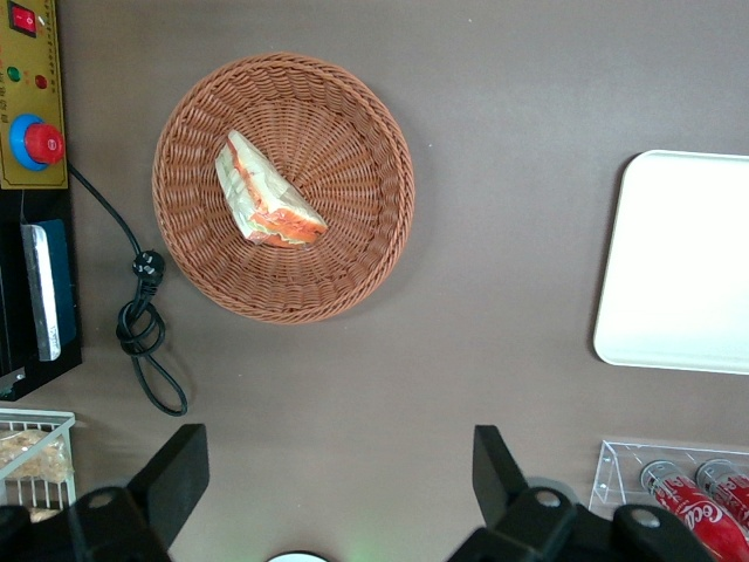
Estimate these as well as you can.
Input: To keep clear of the sandwich, which way should the gripper head, right or left, from the camera's view?
Output: right
Input: If the robot's rightward approach in the camera view was meant to end in line with the sandwich, which error did it make, stopped short or overshot?
Output: overshot
